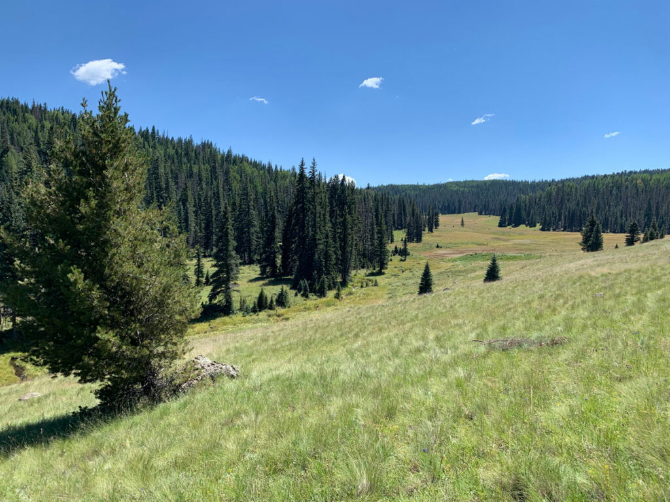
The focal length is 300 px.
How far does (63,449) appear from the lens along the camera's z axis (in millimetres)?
6234

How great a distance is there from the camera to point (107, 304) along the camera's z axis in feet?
26.2

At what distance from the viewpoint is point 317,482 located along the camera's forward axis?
133 inches

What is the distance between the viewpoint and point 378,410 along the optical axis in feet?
16.4

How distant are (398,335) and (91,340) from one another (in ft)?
34.6

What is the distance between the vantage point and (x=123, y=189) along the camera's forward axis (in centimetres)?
893

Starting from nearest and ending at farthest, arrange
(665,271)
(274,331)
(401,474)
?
(401,474) → (665,271) → (274,331)

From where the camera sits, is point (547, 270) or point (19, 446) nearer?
point (19, 446)

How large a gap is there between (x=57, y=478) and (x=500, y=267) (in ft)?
201

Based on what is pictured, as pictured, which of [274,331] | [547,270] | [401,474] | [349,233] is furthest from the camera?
[349,233]

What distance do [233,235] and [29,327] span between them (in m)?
39.3

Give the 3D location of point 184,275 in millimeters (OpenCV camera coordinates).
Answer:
(-5014, 819, 9930)

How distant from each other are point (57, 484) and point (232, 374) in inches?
237

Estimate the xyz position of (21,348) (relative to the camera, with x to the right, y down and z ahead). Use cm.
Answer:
(-865, 270, 820)

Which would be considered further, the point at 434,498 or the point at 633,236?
the point at 633,236

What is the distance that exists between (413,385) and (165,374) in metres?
7.97

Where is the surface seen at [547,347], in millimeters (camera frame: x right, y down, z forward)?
(5056, 2298, 7082)

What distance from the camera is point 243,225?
78.7 metres

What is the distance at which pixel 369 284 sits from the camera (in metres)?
56.6

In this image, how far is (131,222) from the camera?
8.98 meters

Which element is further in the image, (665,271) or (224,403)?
(665,271)

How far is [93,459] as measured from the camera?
17.4ft

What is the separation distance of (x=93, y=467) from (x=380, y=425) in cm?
477
